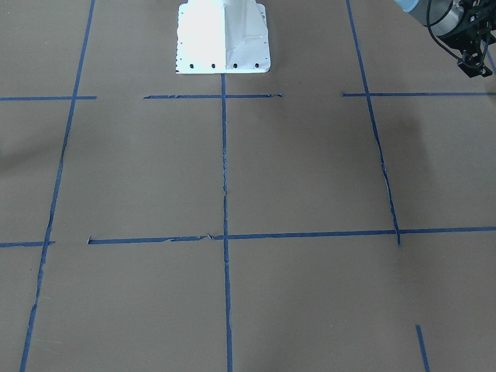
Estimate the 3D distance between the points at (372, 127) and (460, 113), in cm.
26.3
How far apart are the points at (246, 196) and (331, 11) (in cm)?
68.9
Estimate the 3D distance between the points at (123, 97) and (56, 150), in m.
0.216
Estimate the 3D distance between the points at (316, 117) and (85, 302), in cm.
70.8
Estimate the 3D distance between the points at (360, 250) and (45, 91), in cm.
90.1
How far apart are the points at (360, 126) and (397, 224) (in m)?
0.278
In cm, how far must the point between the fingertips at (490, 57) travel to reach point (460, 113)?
16.3
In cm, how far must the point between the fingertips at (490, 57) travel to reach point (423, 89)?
17.8
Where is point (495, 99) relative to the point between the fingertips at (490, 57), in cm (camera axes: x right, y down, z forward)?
10.3, 6.8, 13.7
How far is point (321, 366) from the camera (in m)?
0.731
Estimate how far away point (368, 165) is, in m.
0.930
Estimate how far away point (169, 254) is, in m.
0.812
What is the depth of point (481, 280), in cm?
81.6
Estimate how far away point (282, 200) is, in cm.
87.8
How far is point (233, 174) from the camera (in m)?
0.895
